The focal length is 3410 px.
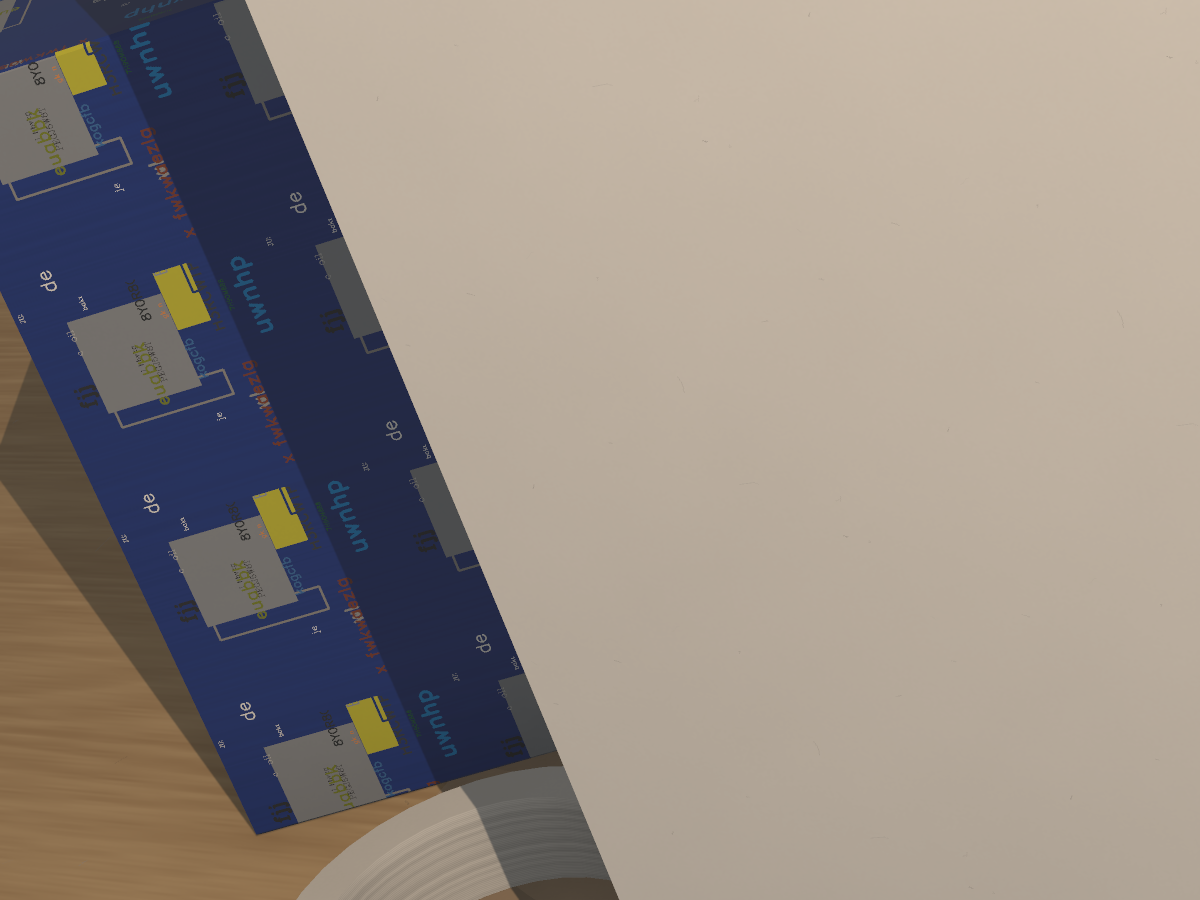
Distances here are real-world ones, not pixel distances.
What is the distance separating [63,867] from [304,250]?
0.647 ft

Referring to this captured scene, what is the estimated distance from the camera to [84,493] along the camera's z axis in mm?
1088

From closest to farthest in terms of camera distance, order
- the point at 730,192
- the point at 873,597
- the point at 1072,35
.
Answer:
the point at 1072,35 → the point at 730,192 → the point at 873,597

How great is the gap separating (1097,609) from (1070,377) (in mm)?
45

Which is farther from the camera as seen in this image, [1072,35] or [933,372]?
[933,372]

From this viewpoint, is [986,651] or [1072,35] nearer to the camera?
[1072,35]

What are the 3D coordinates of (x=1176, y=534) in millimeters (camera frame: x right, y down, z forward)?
(94, 14, 558)

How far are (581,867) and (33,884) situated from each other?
6.58 inches

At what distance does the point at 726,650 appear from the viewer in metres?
0.599

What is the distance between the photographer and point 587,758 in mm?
623

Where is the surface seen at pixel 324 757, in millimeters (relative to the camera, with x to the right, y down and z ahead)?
(-69, 77, 859)

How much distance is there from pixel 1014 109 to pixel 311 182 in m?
0.290

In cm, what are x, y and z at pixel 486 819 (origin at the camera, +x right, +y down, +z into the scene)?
(-2.7, 8.7, 80.3)

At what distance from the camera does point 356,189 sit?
570 mm

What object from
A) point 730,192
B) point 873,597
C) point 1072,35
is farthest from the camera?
point 873,597

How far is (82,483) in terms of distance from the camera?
43.11 inches

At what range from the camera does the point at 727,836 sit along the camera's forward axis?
2.043 feet

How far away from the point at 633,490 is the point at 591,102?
0.244ft

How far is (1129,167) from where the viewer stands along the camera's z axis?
524 mm

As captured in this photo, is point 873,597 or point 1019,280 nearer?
point 1019,280

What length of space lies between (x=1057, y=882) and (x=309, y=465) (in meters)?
0.272

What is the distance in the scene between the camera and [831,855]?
618 mm

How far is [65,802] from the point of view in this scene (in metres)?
0.920
